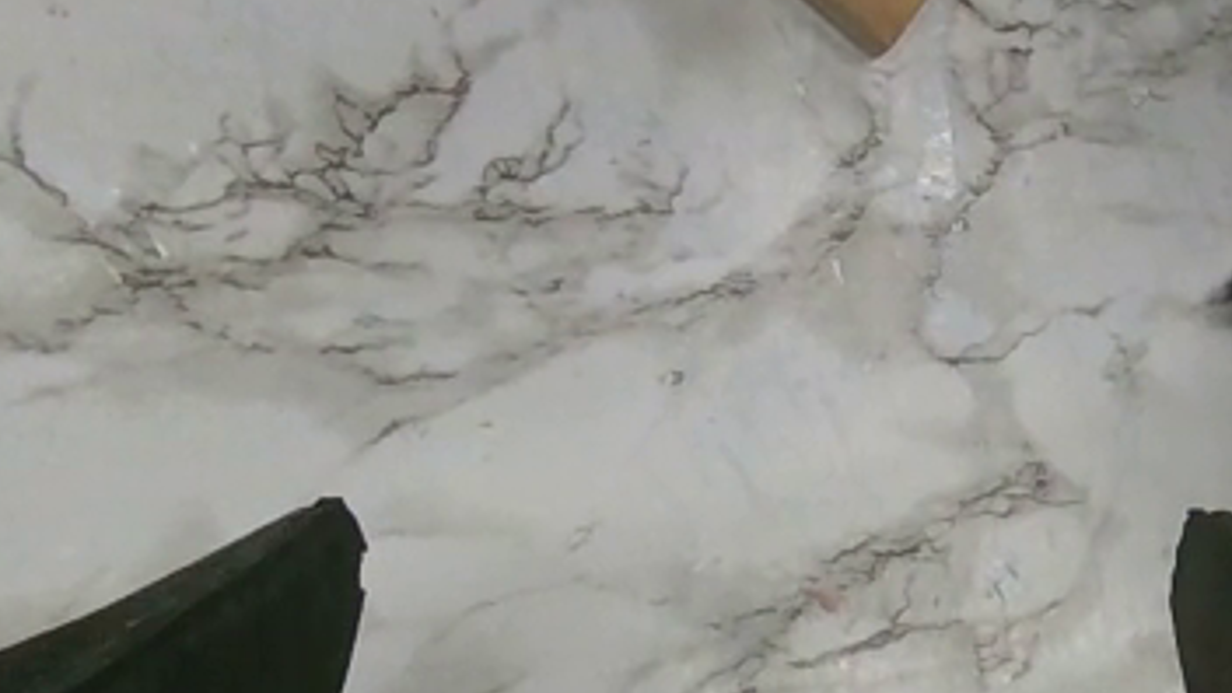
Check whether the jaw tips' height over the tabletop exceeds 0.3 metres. no
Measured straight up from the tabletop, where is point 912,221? around 0.000 metres
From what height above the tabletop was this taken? around 0.327 metres
